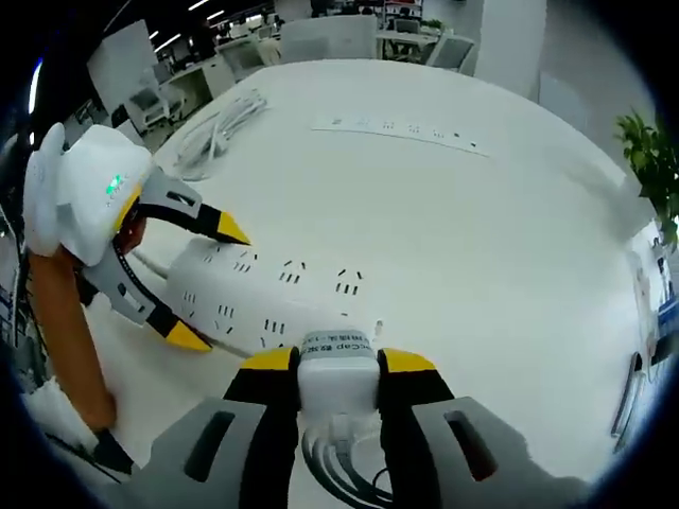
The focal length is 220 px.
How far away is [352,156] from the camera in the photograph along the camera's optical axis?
0.279 metres

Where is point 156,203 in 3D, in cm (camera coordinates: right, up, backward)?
(-14.3, 4.0, -12.9)

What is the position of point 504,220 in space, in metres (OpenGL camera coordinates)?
(0.199, 0.040, -0.214)

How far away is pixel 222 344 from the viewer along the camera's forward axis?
6.85 inches

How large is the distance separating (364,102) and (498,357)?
461 mm

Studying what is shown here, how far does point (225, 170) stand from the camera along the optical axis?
0.294m

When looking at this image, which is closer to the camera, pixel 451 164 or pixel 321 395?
pixel 321 395

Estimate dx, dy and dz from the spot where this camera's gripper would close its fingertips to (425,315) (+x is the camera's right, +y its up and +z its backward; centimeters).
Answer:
(6.2, 0.3, -4.7)

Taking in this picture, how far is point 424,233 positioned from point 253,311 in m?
0.174

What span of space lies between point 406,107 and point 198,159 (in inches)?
15.63

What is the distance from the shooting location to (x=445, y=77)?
1.563 ft

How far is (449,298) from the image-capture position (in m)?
0.179

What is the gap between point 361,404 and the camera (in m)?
0.080

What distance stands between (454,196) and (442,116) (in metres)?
0.228

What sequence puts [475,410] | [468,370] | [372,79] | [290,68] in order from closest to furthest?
[475,410] < [468,370] < [372,79] < [290,68]

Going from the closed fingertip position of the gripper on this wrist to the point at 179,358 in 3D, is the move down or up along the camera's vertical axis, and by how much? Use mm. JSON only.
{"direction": "down", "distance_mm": 52}

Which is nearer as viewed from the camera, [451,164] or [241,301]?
[241,301]

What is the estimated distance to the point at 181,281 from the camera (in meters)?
0.174

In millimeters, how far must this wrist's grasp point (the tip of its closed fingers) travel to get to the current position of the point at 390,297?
69

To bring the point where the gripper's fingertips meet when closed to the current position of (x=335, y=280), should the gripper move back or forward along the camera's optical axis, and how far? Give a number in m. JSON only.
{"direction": "forward", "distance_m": 0.045}

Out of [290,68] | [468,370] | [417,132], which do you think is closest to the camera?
[468,370]

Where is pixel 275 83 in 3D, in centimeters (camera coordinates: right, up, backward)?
(-18.8, 50.2, -49.9)

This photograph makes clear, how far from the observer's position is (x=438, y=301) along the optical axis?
0.587ft

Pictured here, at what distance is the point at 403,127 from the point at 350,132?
3.48 inches

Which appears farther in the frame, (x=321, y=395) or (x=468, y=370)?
(x=468, y=370)

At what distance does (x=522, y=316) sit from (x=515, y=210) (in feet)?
0.460

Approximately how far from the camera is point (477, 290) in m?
0.180
